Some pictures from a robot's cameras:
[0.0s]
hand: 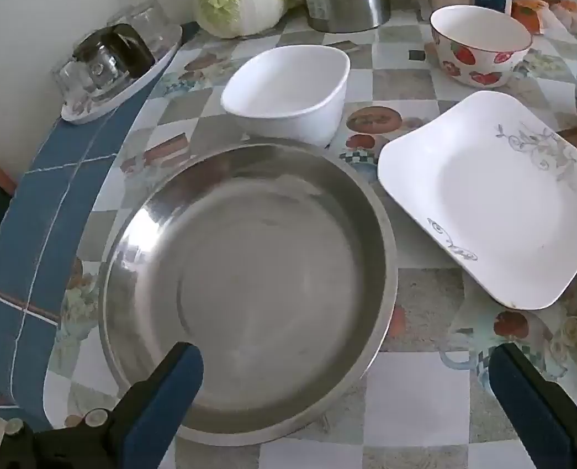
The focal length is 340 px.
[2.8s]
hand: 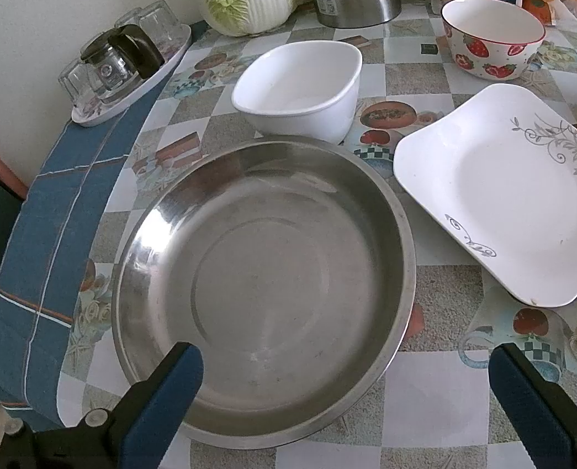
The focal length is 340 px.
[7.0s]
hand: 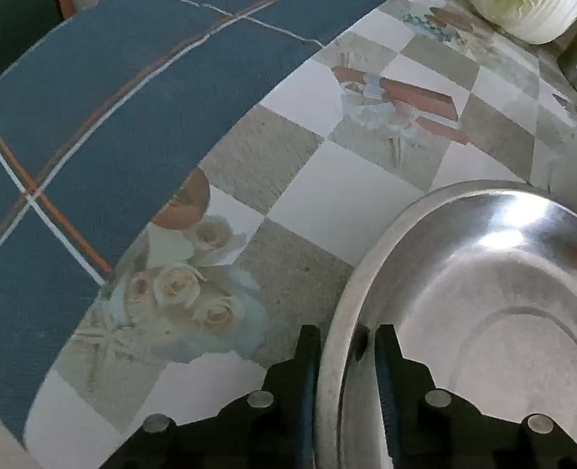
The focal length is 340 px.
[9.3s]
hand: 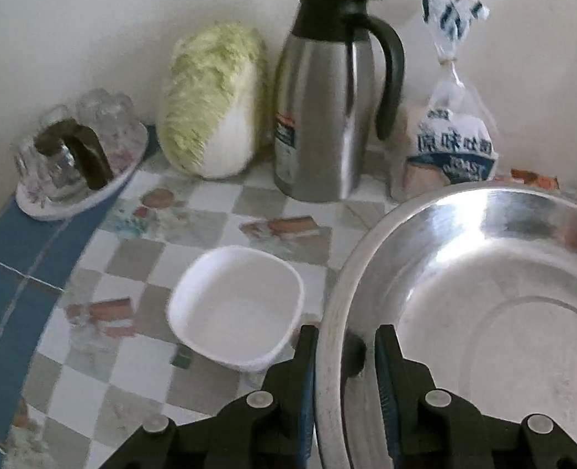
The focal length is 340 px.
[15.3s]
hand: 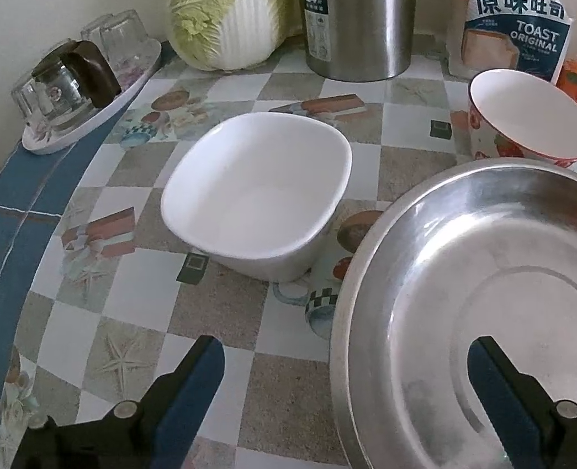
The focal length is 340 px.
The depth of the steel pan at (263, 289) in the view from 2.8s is 25 cm.
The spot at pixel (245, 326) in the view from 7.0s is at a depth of 14 cm.
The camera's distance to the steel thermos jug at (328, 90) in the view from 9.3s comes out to 35 cm.
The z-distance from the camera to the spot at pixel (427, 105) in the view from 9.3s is 36 cm.
